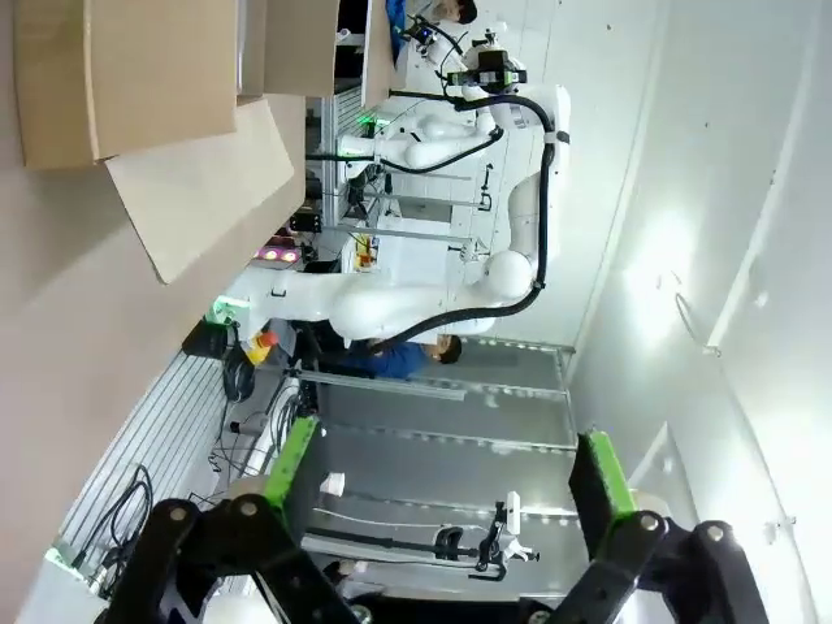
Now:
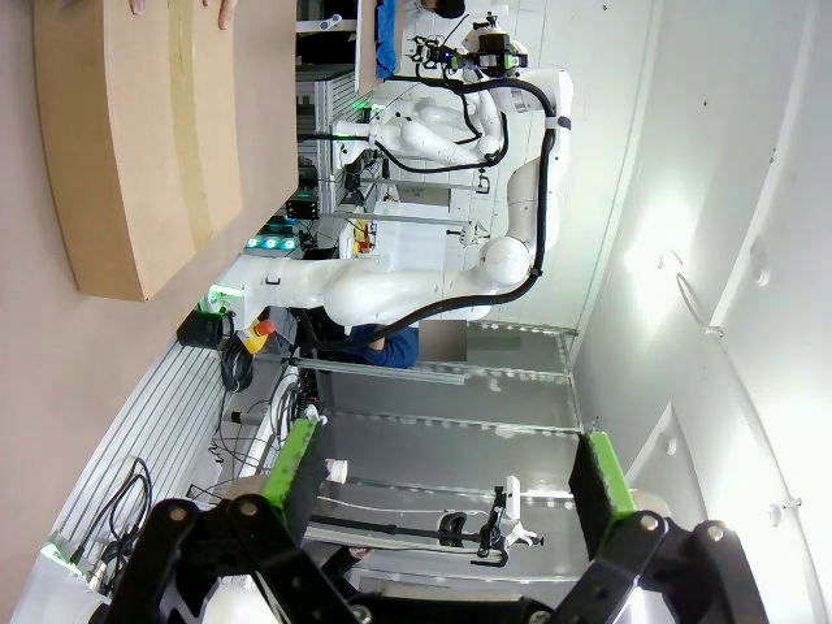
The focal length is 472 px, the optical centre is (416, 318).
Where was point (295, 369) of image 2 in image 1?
[296, 381]
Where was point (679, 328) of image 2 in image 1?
[676, 347]
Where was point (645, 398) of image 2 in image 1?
[641, 416]
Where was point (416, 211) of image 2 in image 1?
[418, 227]
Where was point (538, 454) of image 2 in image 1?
[534, 471]
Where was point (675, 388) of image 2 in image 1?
[671, 406]
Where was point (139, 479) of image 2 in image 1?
[141, 486]
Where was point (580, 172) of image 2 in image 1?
[581, 191]
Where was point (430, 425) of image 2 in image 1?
[427, 440]
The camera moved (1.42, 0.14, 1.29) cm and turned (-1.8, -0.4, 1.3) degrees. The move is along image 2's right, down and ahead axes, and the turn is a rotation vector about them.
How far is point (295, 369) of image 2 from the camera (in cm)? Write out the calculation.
Match in image 1: (296, 381)
Lens distortion: small
Corrected for the turn = (296, 381) rotated by (1.8, 0.4, -1.3) degrees = (301, 369)
Disparity in x = 301 - 295 = 6 px, too small to triangulate
Depth ≈ 135.3 cm
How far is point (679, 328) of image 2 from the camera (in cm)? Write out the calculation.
Match in image 1: (676, 347)
Lens distortion: too large to triangulate
Depth ≈ 232.3 cm
